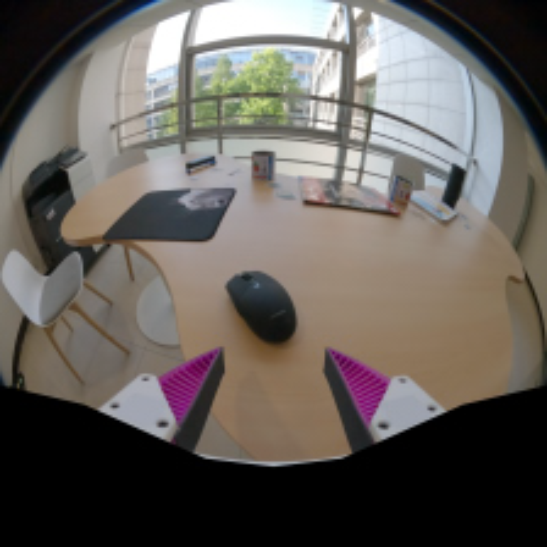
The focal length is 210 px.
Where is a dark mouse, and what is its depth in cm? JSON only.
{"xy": [260, 299], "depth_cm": 23.5}
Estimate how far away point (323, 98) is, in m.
1.284
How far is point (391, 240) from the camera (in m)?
0.406
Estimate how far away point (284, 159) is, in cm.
176.6
